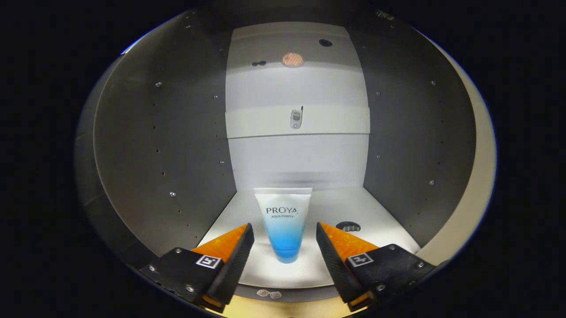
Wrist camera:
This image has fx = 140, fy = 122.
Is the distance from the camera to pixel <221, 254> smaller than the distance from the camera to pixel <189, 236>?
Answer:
Yep
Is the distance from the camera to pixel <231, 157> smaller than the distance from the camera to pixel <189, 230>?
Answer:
Nope
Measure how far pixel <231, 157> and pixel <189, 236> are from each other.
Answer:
Roughly 254 mm in a straight line.
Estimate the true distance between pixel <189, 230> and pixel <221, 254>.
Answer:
154 mm
